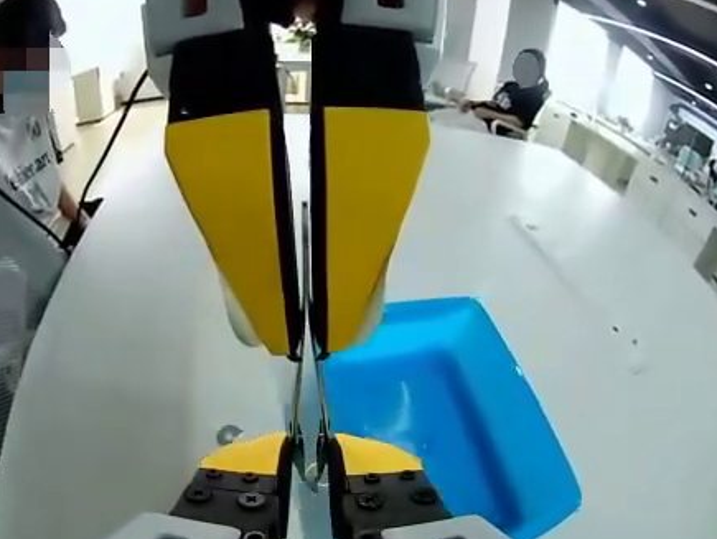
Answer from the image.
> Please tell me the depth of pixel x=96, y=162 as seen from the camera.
207.5 centimetres
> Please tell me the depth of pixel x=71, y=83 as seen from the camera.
236.4 centimetres
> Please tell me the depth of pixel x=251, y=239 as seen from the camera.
6.0 centimetres
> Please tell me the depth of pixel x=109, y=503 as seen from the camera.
12.9 centimetres
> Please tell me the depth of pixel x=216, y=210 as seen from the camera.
5.8 centimetres
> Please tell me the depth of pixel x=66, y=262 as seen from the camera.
27.5 centimetres
